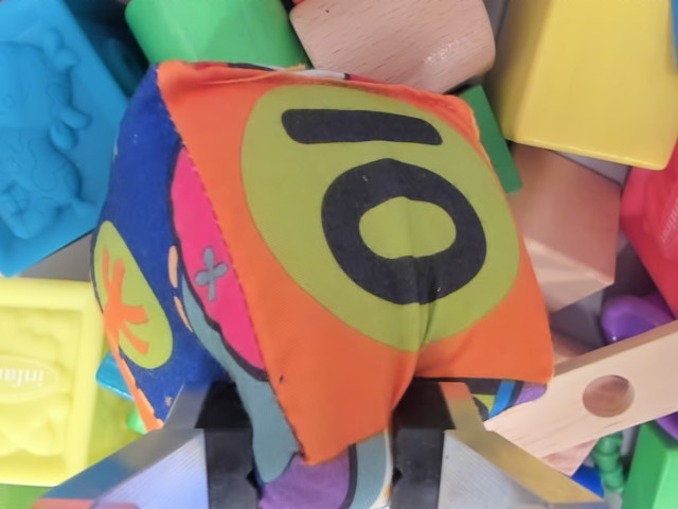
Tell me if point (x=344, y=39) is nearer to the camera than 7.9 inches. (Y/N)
Y.
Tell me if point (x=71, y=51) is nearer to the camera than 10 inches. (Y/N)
Y.
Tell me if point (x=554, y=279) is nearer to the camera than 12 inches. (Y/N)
Y.
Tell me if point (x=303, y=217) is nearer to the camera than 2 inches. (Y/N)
N.
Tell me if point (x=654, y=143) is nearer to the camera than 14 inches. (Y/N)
Y.
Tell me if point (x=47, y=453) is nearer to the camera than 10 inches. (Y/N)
Y.
